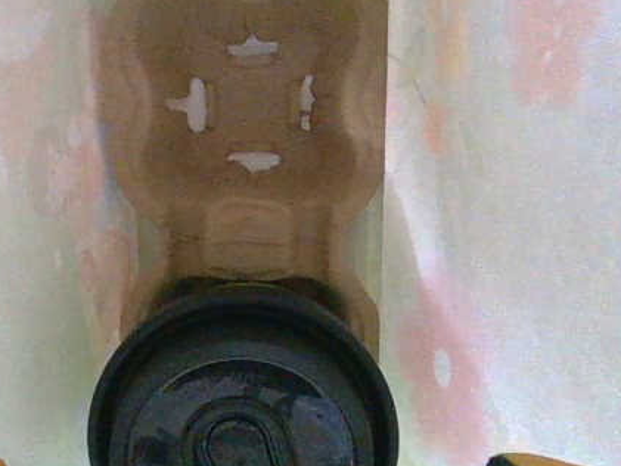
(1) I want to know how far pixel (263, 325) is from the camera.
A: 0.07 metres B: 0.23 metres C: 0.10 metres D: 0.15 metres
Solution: D
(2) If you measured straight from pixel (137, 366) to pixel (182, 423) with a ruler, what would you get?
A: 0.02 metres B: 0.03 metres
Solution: A
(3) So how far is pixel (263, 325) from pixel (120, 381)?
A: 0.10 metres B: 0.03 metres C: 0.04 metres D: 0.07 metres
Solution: C
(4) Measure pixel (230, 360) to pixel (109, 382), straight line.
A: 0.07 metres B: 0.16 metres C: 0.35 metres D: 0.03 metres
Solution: D
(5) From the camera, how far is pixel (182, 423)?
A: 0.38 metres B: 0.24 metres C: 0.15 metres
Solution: C
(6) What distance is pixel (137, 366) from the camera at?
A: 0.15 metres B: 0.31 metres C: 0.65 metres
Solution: A
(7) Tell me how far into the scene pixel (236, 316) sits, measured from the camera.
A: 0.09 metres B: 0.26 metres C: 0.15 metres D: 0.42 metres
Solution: C
